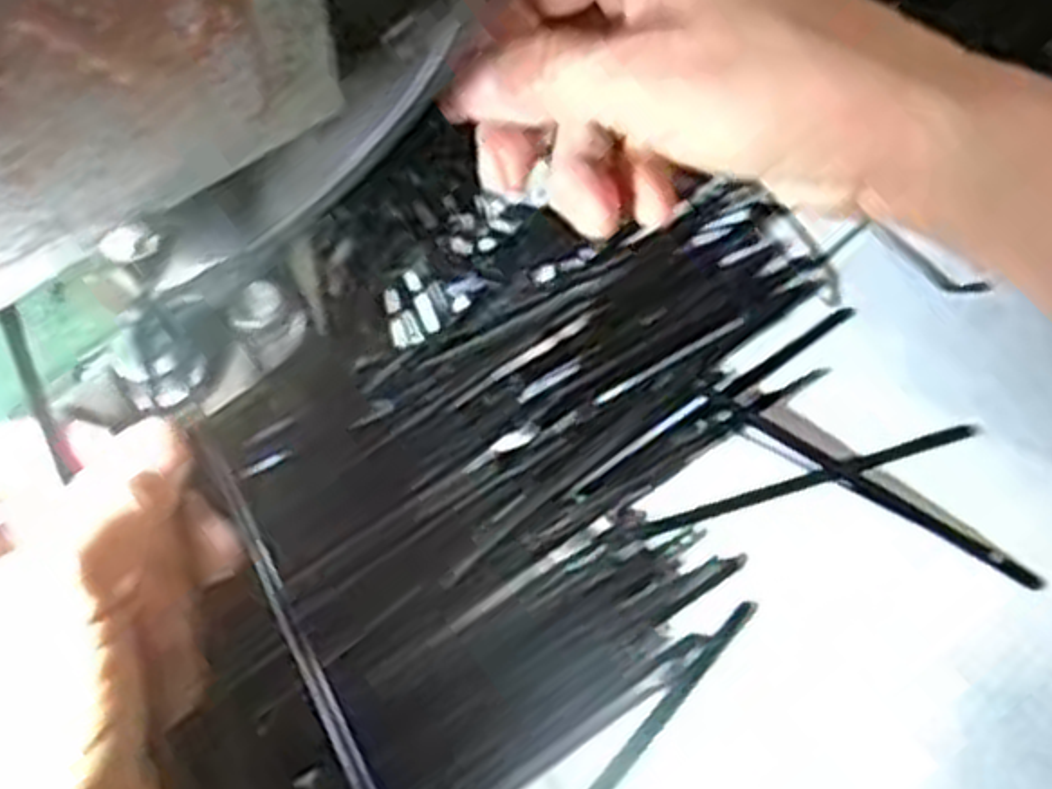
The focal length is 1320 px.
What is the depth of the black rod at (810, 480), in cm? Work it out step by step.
Edges: (646, 536), (975, 428)
True size ≈ 9.2 cm
Apparent size = √((975 - 646)² + (536 - 428)²) = 346 px
Distance from the camera = focal length × true size / apparent size = 1320 × 9.2 / 346 = 35.1 cm
